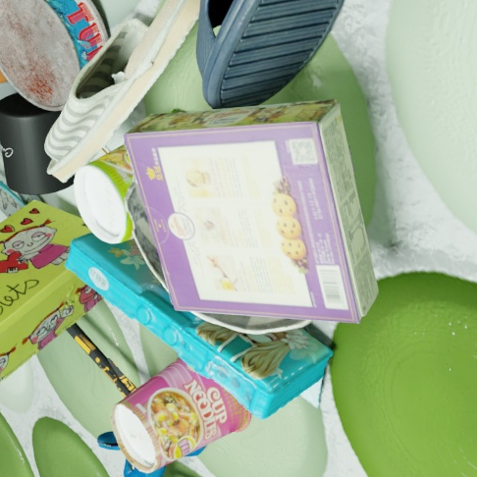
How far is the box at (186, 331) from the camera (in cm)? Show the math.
Edge pixels: (65, 263), (310, 387)
Actual size ≈ 23.9 cm
Apparent size = sqrt((310 - 65)^2 + (387 - 263)^2) = 275 px
Focal length ≈ 900 px
Distance = focal length * actual size / apparent size = 900 * 23.9 / 275 = 78.2 cm
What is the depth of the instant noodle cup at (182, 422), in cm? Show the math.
Edge pixels: (120, 449), (233, 396)
Actual size ≈ 12.0 cm
Apparent size = sqrt((233 - 120)^2 + (449 - 396)^2) = 125 px
Distance = focal length * actual size / apparent size = 900 * 12.0 / 125 = 86.4 cm
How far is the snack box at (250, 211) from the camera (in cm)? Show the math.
Edge pixels: (143, 208), (361, 208)
Actual size ≈ 14.8 cm
Apparent size = 361 - 143 = 218 px
Distance = focal length * actual size / apparent size = 900 * 14.8 / 218 = 61.1 cm
